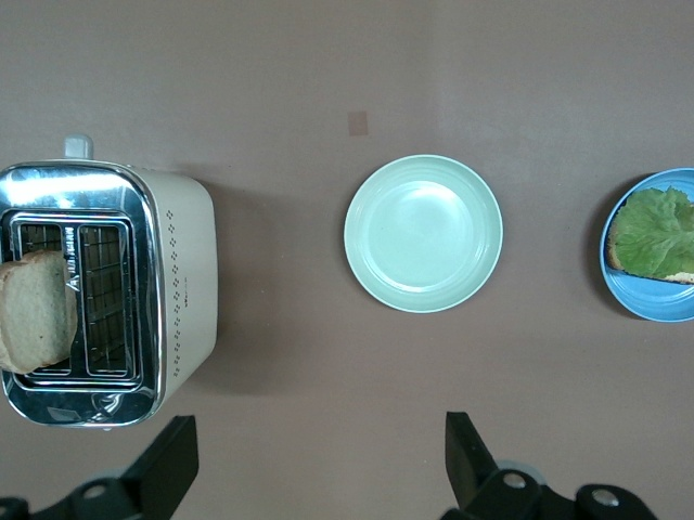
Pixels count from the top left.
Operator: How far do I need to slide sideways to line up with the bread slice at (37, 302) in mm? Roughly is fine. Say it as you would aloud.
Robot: Left by two hundred sixty-three millimetres
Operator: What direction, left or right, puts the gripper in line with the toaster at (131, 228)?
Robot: Left
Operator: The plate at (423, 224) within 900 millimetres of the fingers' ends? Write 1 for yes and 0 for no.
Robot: 1
